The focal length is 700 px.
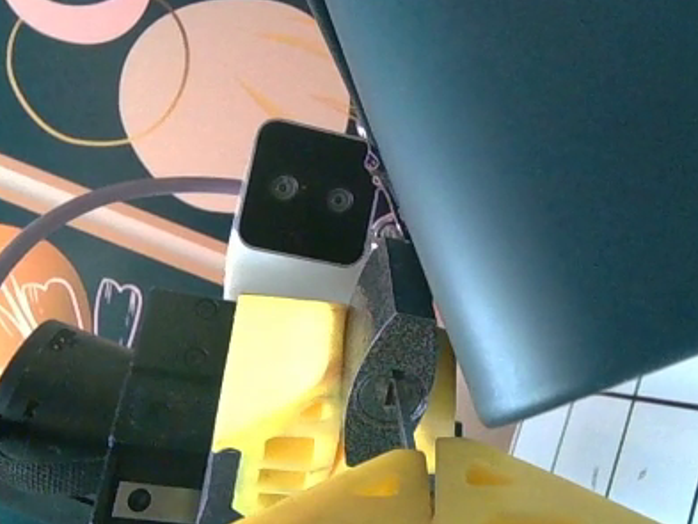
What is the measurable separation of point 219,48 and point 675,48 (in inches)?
30.63

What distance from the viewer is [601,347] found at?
63 millimetres

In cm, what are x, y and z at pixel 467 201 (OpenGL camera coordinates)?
(1.2, 0.6, -7.0)

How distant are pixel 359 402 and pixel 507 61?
0.073 meters

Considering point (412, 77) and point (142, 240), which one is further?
point (142, 240)

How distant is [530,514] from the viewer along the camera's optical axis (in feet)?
0.232

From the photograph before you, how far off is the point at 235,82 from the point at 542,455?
0.506m

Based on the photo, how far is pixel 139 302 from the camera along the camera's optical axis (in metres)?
0.750

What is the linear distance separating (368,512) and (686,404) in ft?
1.414

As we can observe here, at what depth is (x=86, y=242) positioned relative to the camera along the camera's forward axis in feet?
2.466

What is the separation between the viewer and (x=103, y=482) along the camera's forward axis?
0.197 m

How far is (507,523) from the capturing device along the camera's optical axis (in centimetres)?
7.0

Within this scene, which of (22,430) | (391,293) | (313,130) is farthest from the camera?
(22,430)

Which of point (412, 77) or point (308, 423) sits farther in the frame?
point (308, 423)

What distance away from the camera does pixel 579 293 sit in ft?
0.209

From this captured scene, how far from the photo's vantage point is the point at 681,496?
413 mm

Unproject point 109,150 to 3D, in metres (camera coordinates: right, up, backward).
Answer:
(-0.253, 0.119, -0.763)
